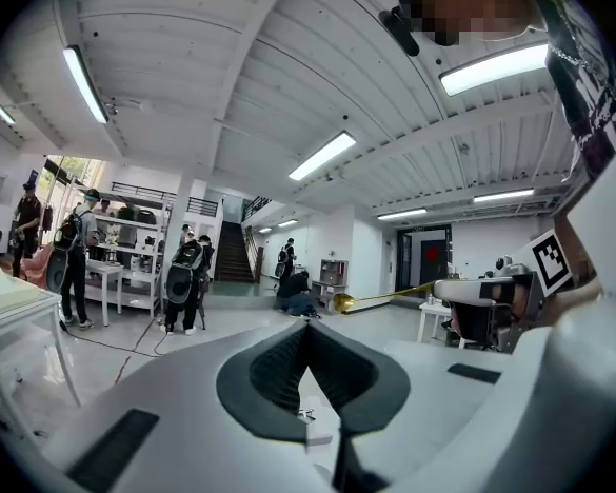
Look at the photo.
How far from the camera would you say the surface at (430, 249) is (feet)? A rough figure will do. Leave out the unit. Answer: 15
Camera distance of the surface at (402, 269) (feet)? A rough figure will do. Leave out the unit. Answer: 16
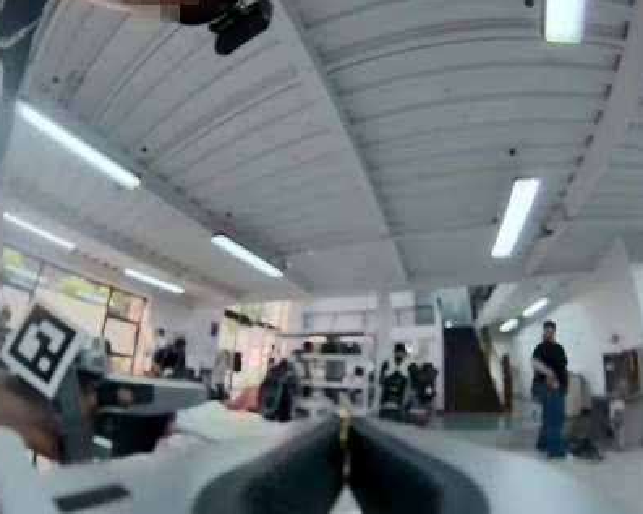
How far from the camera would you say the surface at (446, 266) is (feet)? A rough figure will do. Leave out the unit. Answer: 12
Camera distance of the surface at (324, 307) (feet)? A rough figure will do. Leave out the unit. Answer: 18
